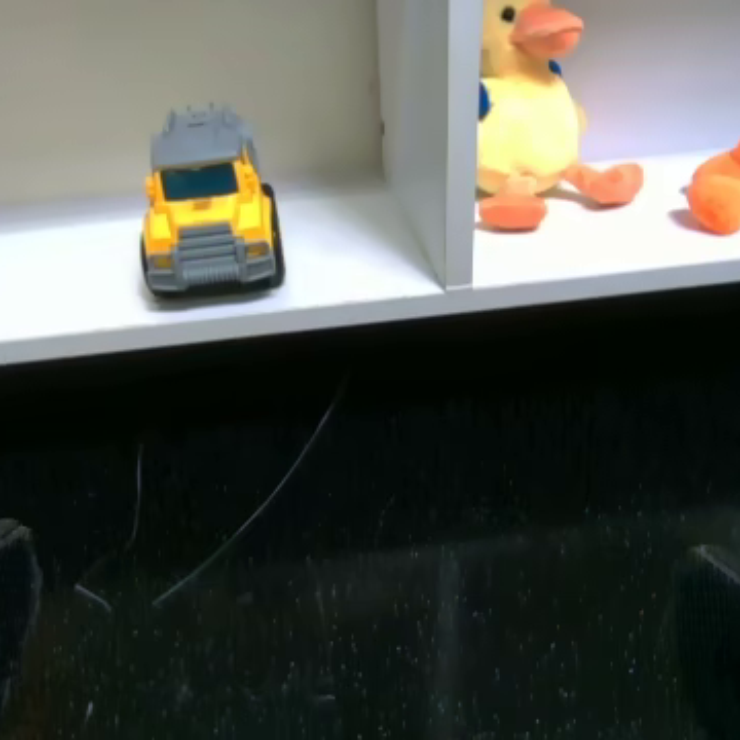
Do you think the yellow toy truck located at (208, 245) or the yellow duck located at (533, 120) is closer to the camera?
the yellow toy truck
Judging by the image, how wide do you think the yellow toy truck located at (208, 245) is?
~0.053 m
